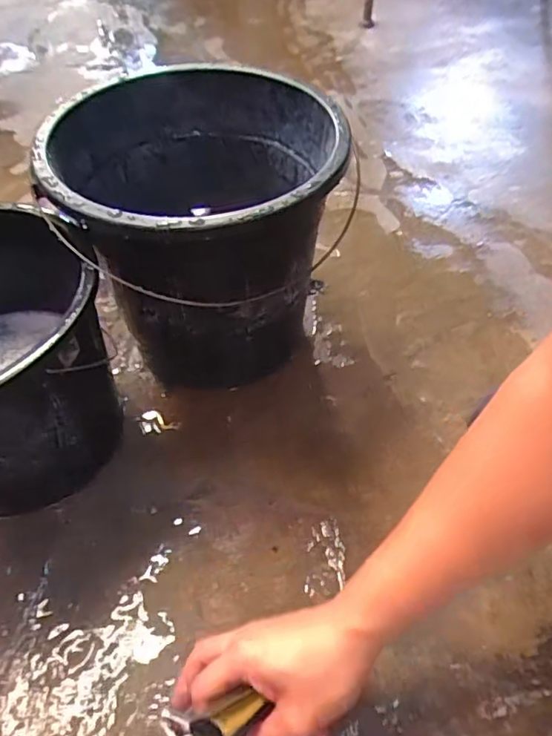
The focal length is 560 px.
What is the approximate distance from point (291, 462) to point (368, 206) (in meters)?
0.50

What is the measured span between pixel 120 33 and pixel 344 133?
48.62 inches

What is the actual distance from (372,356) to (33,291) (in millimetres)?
429

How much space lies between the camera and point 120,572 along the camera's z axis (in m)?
0.55

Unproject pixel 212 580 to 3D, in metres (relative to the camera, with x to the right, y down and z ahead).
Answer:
(-0.062, 0.207, 0.543)

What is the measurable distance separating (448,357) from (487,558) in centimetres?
39.9

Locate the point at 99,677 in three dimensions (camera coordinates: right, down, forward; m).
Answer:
(-0.154, 0.270, 0.488)

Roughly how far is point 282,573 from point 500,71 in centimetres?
127.7

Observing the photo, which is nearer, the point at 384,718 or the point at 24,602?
the point at 384,718

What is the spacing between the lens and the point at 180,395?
0.68m

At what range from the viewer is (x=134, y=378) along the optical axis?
0.71 m

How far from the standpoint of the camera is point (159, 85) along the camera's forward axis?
2.132 ft

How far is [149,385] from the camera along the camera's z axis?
2.326 ft

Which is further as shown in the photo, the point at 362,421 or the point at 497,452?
the point at 362,421

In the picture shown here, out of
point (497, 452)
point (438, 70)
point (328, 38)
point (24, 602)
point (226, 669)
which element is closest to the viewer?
point (497, 452)

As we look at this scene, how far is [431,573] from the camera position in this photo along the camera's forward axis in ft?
1.20

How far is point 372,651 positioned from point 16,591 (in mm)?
361

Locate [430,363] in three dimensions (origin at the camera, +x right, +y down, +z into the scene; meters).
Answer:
(0.200, -0.006, 0.720)

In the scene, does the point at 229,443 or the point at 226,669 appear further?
the point at 229,443

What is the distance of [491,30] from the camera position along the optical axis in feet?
4.72

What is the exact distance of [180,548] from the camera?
1.857 ft

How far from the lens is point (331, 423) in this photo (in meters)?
0.66

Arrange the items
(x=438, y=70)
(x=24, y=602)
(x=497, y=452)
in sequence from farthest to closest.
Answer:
(x=438, y=70), (x=24, y=602), (x=497, y=452)
